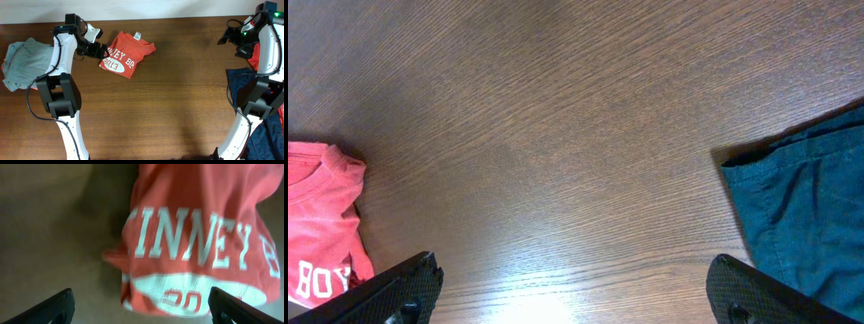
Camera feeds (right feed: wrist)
Q: How far forward along the gripper's axis does the navy garment at (x=805, y=207) sit relative to the gripper's fingertips?
A: Approximately 9.7 cm
Q: Compute the lateral displacement of the navy garment at (x=805, y=207) from the center of the fingertips.
A: Right 15.8 cm
